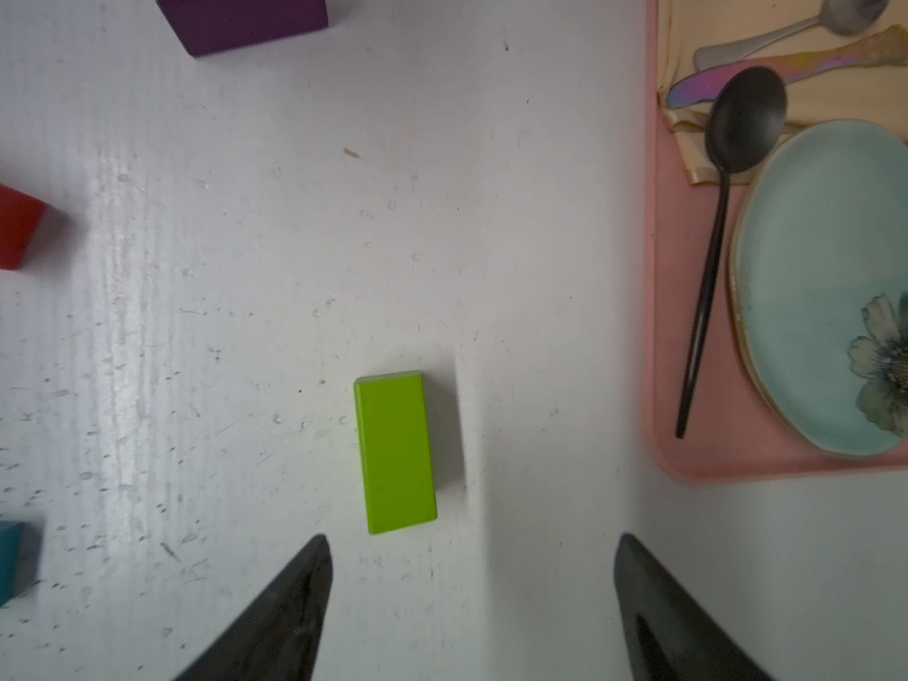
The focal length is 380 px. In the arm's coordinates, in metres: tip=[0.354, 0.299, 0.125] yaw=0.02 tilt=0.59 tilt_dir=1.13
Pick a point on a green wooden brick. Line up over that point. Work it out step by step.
Green wooden brick: pixel (395, 450)
Spot straight below the gripper: (428, 472)
Error right in the picture ≈ -0.014 m
Error up in the picture ≈ 0.009 m
Picture right, in the arm's axes = (cos(yaw), sin(yaw)) = (cos(0.02), sin(0.02)) = (1.000, 0.020)
Picture up, in the arm's axes = (-sin(yaw), cos(yaw)) = (-0.020, 1.000)
Move = error right · picture right + error up · picture up = -0.014 · (1.000, 0.020) + 0.009 · (-0.020, 1.000) = (-0.014, 0.009) m
New position = tip + move = (0.354, 0.299) + (-0.014, 0.009) = (0.340, 0.308) m
Length of the move = √((-0.014)² + 0.009²) = 0.017 m
Already lined up (within 0.02 m)? 0.017 < 0.02, so yes
